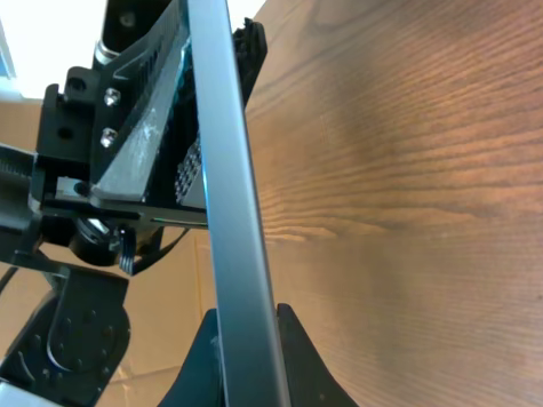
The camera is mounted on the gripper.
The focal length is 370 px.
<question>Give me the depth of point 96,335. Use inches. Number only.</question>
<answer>7.9</answer>
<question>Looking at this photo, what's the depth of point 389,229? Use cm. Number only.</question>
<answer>35.5</answer>
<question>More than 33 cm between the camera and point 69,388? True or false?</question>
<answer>false</answer>
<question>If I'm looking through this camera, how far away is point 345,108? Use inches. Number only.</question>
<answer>15.7</answer>
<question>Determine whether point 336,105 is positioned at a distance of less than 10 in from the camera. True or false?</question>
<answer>false</answer>
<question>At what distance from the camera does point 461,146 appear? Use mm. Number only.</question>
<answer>291</answer>
